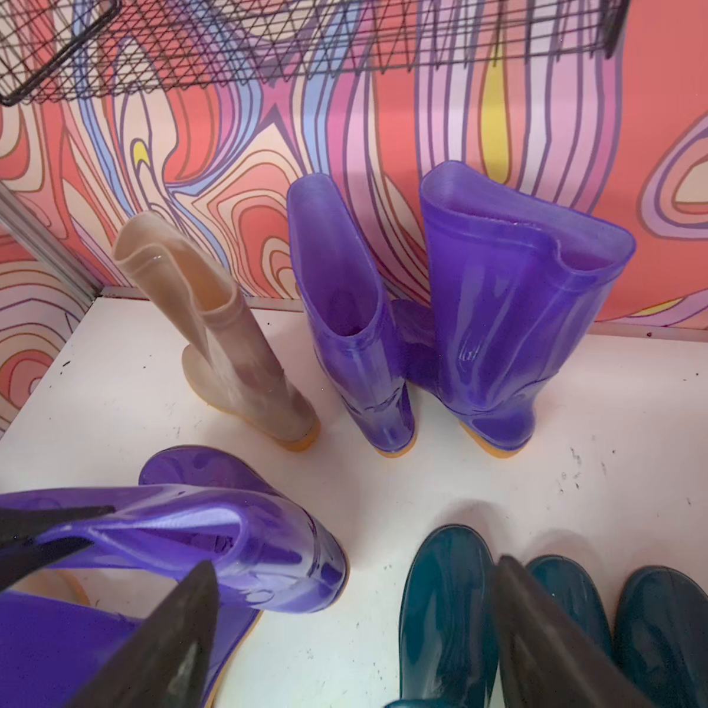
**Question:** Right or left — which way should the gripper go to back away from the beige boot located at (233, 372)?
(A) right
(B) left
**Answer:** A

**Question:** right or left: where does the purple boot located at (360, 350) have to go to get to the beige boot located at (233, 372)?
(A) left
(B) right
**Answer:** A

